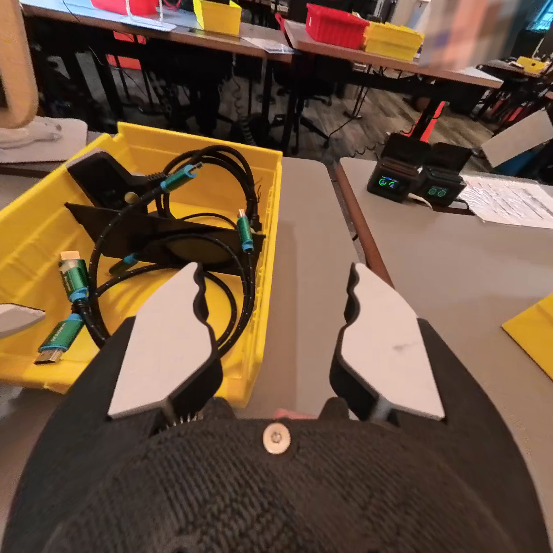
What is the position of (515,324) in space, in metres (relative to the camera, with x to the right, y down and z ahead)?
(0.289, 0.058, 0.281)

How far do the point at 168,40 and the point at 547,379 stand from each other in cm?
171.1

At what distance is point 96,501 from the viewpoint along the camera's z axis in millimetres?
42

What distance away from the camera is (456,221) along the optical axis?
0.436 metres

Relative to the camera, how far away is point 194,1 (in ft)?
4.058

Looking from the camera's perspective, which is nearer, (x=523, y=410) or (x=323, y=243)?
(x=523, y=410)

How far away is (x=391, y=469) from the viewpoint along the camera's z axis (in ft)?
0.150

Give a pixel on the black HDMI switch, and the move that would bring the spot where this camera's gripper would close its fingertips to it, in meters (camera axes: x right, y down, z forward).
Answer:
(101, 176), offset (-0.176, -0.092, 0.089)

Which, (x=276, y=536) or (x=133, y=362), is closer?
(x=276, y=536)

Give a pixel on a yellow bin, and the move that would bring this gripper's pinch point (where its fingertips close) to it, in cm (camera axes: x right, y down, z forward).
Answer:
[36, 221], offset (-20.8, -3.9, 5.6)

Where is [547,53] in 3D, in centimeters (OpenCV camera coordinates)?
(391.8, -322.2, 335.6)

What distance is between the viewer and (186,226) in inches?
9.37

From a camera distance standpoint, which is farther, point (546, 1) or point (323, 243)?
point (546, 1)

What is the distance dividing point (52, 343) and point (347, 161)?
568 mm

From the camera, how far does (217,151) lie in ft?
0.975

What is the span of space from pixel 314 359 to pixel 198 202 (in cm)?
28.6

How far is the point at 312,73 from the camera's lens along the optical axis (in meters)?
1.324

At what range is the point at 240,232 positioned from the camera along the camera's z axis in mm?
221

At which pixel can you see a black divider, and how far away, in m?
[155,230], 0.243 m

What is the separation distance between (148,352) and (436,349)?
0.302 feet
